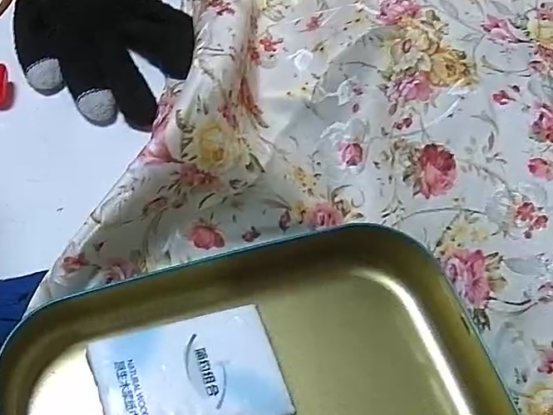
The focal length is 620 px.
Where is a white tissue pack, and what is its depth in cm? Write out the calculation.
Location: (180, 386)
Opposite edges: (103, 408), (276, 358)
Apparent span = √((276 − 103)² + (408 − 358)²) = 180 px
True span ≈ 6.9 cm
Distance from the camera = focal length × true span ÷ apparent span = 620 × 6.9 ÷ 180 = 23.8 cm
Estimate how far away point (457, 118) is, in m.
0.278
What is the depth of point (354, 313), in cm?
28.3
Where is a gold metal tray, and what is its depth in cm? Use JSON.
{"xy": [374, 341], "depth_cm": 27.8}
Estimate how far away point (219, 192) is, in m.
0.271
